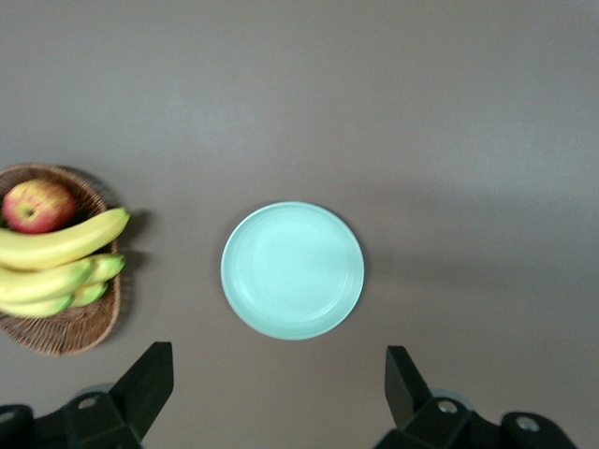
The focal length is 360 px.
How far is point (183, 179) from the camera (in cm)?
51.1
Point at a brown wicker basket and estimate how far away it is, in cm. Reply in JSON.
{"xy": [73, 331], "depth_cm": 54.7}
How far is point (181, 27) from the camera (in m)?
0.472
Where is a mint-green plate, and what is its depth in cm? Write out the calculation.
Position in the image: (292, 264)
Edge pixels: (221, 270), (363, 270)
Size in pixels = 363 − 221 = 142 px
Physical size ≈ 19.8 cm
Depth = focal length × physical size ÷ size in pixels = 360 × 19.8 ÷ 142 = 50.2 cm
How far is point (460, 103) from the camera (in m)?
0.478
